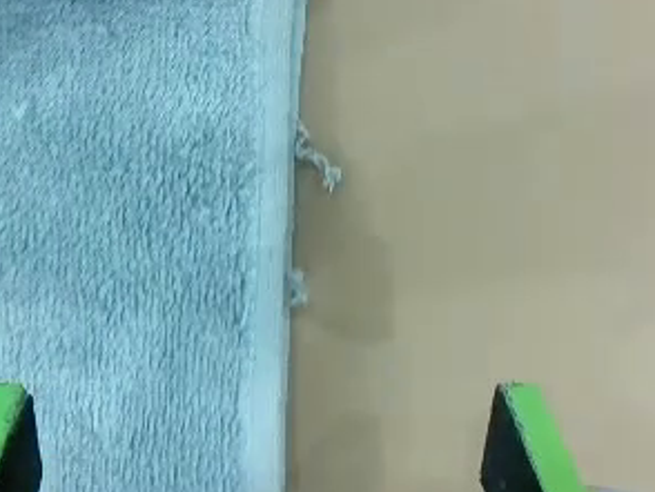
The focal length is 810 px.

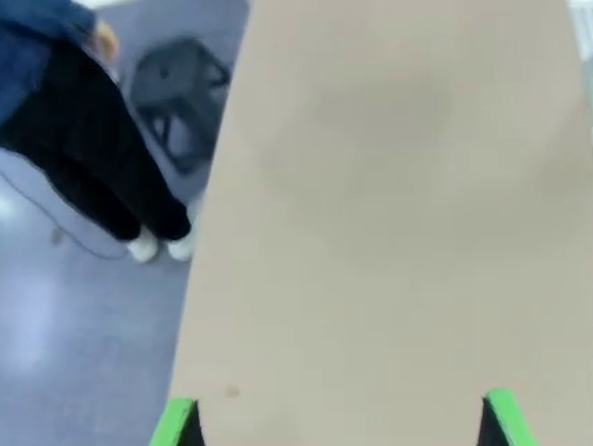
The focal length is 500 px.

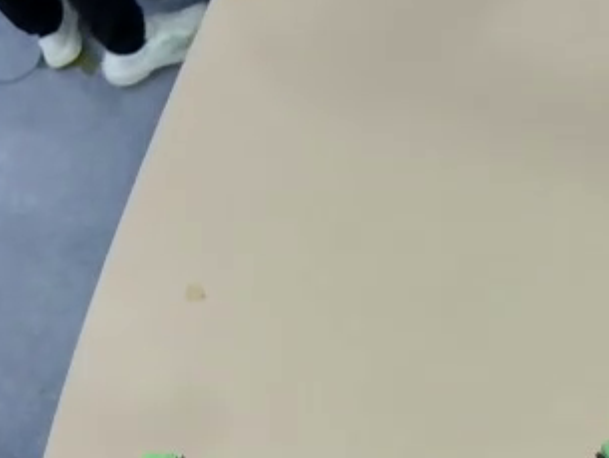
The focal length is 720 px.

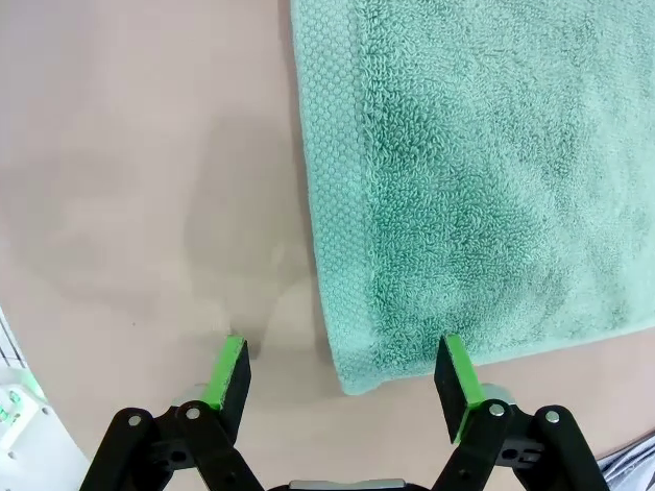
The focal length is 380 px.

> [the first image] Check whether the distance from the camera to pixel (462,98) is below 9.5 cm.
nope
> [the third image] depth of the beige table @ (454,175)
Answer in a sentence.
The distance from the camera to the beige table @ (454,175) is 67.3 cm.
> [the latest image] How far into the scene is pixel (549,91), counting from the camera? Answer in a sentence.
Relative to the camera, pixel (549,91) sits at a depth of 11.3 cm.
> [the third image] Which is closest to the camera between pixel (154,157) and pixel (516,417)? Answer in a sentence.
Looking at pixel (154,157) and pixel (516,417), what sits nearer the lens is pixel (516,417).
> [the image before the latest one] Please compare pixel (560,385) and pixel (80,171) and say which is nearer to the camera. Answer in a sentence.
Between pixel (560,385) and pixel (80,171), the one more in the foreground is pixel (560,385).
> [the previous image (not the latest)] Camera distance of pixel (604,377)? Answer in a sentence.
Pixel (604,377) is at a depth of 59.6 cm.
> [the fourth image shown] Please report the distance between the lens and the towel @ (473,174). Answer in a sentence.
The camera's distance to the towel @ (473,174) comes out to 12.4 cm.
